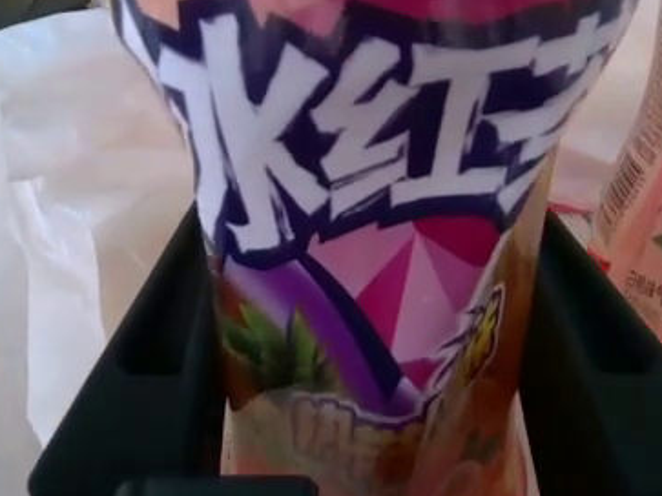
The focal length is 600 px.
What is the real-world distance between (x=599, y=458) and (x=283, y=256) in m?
0.044

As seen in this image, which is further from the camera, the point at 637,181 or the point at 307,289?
the point at 637,181

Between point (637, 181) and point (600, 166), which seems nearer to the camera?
point (637, 181)

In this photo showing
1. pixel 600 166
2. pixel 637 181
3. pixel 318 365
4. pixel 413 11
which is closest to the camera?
pixel 413 11

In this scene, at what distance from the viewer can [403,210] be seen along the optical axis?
62 millimetres

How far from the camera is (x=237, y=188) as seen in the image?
0.207 feet

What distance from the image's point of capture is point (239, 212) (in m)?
0.065

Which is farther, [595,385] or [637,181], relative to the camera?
[637,181]

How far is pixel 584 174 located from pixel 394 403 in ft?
0.603

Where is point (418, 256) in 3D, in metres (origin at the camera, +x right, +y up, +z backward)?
(0.010, -0.001, -0.065)

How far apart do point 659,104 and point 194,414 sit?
0.125 m

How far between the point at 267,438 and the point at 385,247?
0.038 metres

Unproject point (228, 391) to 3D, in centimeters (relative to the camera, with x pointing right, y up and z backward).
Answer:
(-1.5, -2.1, -8.8)

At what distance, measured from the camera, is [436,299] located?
0.069 meters

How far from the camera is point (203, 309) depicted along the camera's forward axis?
0.090 metres

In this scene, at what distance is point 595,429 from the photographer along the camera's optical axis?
7.4cm

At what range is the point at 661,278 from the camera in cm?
15.3

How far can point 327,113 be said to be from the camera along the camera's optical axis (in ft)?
0.183

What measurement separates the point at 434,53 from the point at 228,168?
0.078 feet

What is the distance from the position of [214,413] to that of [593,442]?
0.049 meters

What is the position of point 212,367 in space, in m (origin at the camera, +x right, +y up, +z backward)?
(-0.016, -0.017, -0.085)

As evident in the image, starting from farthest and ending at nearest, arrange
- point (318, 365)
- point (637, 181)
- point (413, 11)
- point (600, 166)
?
point (600, 166), point (637, 181), point (318, 365), point (413, 11)

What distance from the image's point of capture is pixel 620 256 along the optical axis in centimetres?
16.3
